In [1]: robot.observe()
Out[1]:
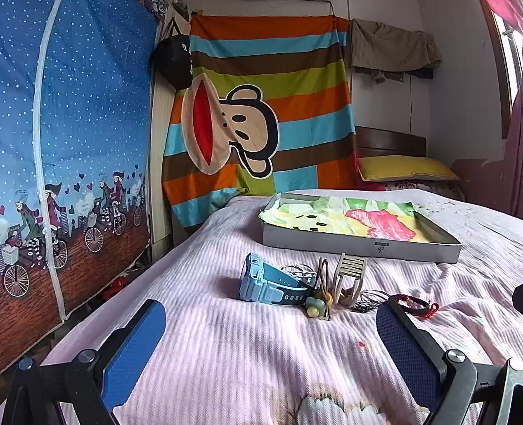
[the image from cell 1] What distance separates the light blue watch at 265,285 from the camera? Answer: 0.23 m.
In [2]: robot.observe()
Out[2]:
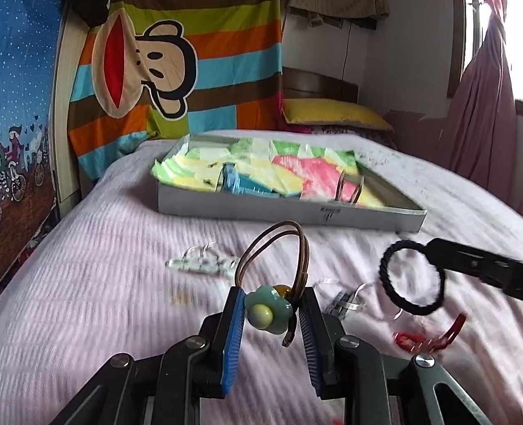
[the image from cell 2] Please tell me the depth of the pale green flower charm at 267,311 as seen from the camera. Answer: 0.11 m.
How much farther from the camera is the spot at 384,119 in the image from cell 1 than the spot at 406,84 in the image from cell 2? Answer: 0.43 m.
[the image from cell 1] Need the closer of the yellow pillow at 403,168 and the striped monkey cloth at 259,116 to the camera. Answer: The yellow pillow.
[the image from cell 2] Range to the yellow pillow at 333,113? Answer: 1.31 m.
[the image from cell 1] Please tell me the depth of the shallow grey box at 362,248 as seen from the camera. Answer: 0.35 m.
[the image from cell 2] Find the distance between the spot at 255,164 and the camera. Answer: 0.44 m.
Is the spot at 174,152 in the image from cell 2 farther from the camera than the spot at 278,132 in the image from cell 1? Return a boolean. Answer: False
